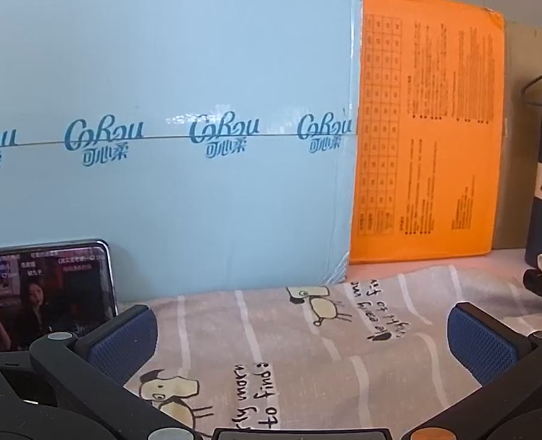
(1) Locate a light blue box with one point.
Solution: (93,123)
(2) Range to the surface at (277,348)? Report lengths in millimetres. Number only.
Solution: 282
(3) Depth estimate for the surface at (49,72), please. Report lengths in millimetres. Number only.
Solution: 250
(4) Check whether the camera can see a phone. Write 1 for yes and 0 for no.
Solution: 1
